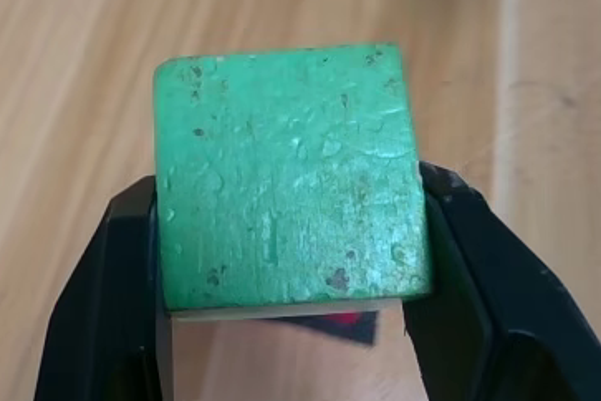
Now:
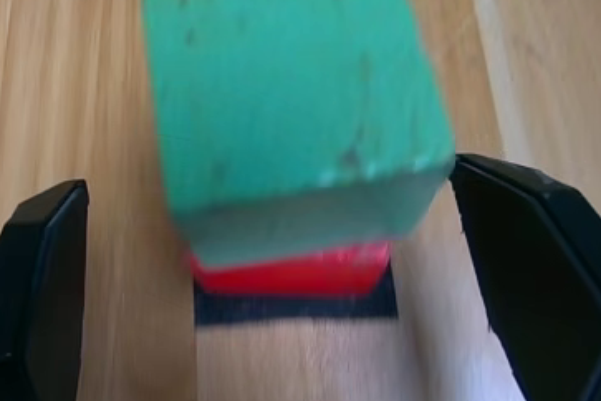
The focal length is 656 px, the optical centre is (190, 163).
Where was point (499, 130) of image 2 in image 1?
hidden
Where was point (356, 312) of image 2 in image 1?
[345, 335]
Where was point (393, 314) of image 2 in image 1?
[371, 342]
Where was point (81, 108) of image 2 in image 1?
hidden
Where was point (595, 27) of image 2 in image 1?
[582, 179]
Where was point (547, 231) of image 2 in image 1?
on the gripper
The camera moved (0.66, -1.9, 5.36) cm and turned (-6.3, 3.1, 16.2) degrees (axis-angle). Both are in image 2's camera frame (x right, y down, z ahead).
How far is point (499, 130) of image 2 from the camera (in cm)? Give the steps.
Match in image 1: hidden, so can't triangulate
Depth by eye ≈ 17.0 cm
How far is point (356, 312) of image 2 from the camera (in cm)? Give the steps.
Match in image 1: (345, 335)
Lens distortion: small
Without the rotation = (345, 335) rotated by (6.3, -3.1, -16.2) degrees = (336, 216)
Shift in y = 216 − 312 = -96 px
Pixels from centre = 216 − 163 = 53 px
Depth = (focal length × move down − pixels from centre × move ahead) / shift = (656 × (-1.9) − 53 × 5.36) / (-96) = (-1246.4 − 284.08) / (-96) = -1530.48 / (-96) = 15.9 cm
